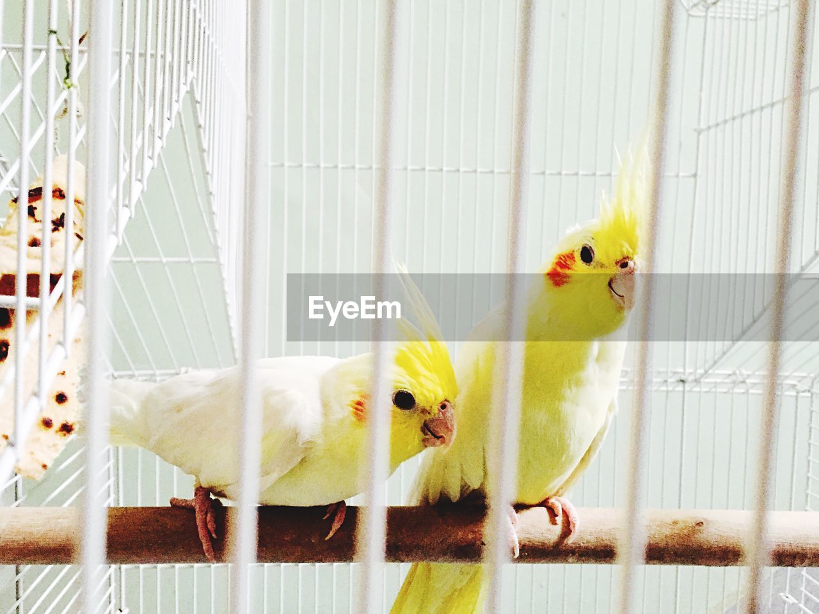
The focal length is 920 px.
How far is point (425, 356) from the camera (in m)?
0.364
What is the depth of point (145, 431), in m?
0.410
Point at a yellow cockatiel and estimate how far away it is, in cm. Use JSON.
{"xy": [294, 420], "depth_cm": 37.6}
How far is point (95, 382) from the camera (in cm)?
21.9
